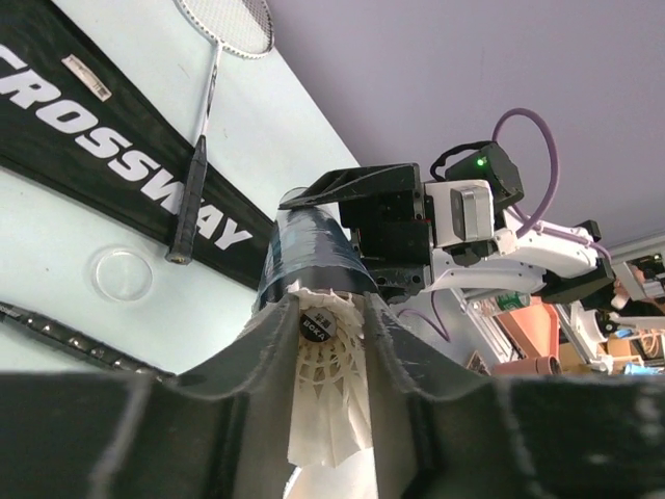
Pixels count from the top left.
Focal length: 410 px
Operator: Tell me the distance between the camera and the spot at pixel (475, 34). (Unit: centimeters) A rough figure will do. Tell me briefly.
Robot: Around 68 centimeters.
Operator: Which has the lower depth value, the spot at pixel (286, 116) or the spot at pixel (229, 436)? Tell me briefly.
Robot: I'd say the spot at pixel (229, 436).
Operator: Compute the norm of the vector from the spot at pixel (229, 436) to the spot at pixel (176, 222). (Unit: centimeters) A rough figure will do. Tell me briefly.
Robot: About 51 centimeters.
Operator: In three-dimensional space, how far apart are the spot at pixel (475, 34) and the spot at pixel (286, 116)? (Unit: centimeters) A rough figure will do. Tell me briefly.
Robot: Straight line: 36 centimeters.
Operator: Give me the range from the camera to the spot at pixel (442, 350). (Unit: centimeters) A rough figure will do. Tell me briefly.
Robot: Its depth is about 84 centimeters.
